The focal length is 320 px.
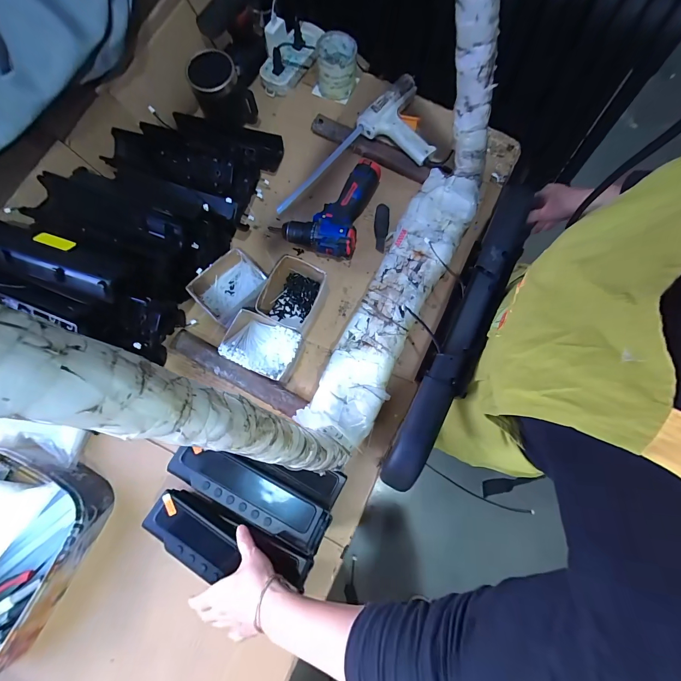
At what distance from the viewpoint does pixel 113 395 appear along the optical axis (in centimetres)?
17.0

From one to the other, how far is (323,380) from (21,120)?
636 mm

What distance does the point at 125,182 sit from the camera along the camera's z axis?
58.5 centimetres

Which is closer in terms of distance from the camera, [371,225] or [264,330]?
[264,330]

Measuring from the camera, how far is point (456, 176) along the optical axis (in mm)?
615

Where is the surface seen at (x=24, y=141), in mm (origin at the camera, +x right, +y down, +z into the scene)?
(-516, -325, 519)

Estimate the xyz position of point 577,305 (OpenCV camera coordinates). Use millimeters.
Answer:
(174, -26, 233)

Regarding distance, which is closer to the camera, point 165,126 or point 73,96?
point 73,96

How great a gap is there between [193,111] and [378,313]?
653 millimetres

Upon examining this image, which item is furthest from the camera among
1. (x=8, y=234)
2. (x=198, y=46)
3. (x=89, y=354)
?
(x=198, y=46)

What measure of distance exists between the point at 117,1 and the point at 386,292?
73.6 cm

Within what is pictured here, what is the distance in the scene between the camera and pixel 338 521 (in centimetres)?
54.8

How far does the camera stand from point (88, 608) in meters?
0.54

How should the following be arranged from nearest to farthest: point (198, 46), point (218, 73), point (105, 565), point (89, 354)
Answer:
point (89, 354) < point (105, 565) < point (218, 73) < point (198, 46)

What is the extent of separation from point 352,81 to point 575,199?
53.3 centimetres

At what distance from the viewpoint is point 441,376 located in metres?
0.44

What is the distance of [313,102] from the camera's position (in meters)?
0.77

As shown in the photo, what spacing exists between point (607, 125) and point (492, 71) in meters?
0.59

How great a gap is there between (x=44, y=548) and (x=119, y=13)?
37.63 inches

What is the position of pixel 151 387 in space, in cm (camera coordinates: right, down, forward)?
(-11.3, 2.8, 19.1)

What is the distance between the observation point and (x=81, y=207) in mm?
554

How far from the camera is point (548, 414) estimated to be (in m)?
0.23

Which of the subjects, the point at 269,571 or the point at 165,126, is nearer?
the point at 269,571
